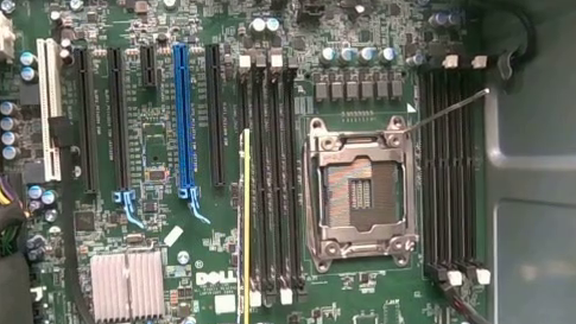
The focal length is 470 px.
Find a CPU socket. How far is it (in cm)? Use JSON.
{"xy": [359, 180], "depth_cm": 31.2}
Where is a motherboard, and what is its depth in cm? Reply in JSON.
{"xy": [184, 84], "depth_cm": 29.6}
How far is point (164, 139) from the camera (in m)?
0.302
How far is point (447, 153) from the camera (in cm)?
31.8
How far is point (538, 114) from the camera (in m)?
0.281
